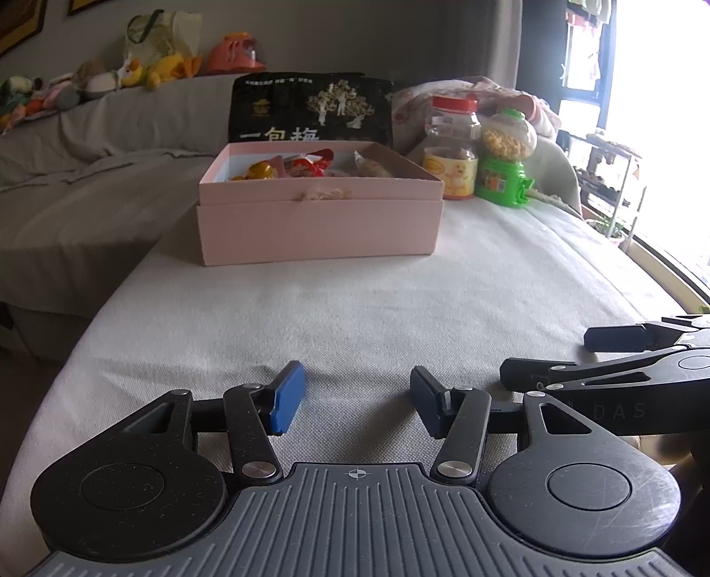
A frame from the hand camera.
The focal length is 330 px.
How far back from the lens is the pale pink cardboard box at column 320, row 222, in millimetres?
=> approximately 251 mm
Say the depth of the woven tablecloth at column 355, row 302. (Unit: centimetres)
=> approximately 22.3 cm
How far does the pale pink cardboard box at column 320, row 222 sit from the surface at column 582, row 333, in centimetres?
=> approximately 22.3 cm
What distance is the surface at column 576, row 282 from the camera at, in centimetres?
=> approximately 27.8 cm
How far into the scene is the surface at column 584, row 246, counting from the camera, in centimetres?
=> approximately 35.8 cm
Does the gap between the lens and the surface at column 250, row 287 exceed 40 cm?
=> no
